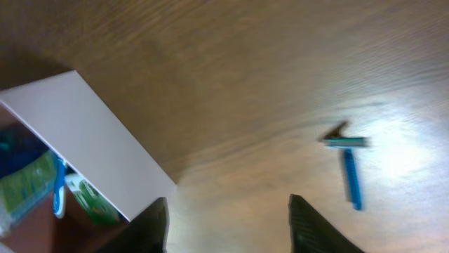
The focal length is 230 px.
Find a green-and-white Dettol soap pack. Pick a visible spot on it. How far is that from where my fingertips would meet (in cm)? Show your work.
Where the fingertips would meet: at (222, 209), depth ≈ 9.5 cm
Green-and-white Dettol soap pack: at (103, 213), depth ≈ 31.3 cm
Ahead = object depth − fingertip depth = 31.3 − 9.5 = 21.8 cm
Right of the fingertips ≈ -16.5 cm
Down from the fingertips ≈ 8.7 cm
Total distance = √(ahead² + right² + down²) = √(21.8² + (-16.5)² + 8.7²) = 28.7 cm
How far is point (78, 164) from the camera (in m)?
0.202
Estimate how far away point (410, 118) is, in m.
0.246
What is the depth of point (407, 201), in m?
0.292
